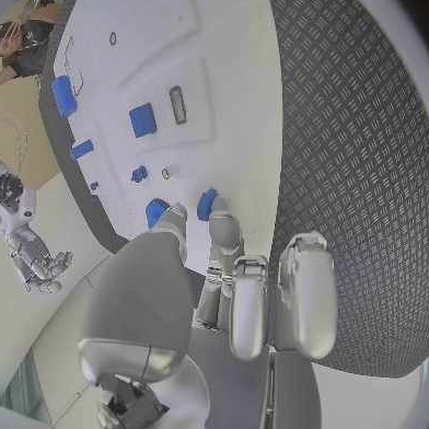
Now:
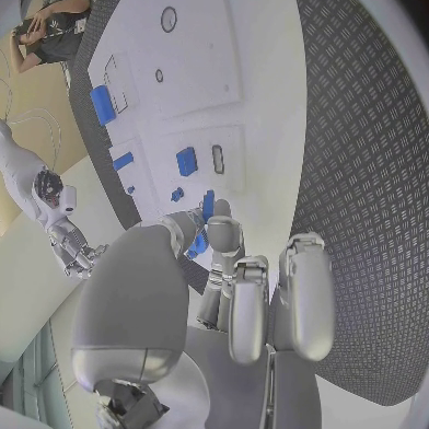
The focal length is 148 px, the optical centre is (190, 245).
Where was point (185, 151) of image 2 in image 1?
[140, 108]
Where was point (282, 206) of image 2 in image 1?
[265, 146]
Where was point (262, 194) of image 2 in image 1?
[236, 136]
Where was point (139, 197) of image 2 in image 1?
[105, 194]
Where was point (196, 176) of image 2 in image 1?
[156, 138]
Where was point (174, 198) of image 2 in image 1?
[135, 178]
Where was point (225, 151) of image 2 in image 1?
[186, 92]
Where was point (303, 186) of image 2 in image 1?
[288, 115]
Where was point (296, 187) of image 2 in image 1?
[278, 114]
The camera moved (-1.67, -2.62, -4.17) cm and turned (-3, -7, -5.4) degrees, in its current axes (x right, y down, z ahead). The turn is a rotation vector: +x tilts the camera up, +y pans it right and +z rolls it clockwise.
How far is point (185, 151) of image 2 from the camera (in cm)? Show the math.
Match in image 1: (140, 108)
Lens distortion: too large to triangulate
Depth by eye: about 14.4 cm
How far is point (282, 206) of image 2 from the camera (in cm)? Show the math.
Match in image 1: (265, 146)
Lens distortion: too large to triangulate
Depth by eye: about 12.1 cm
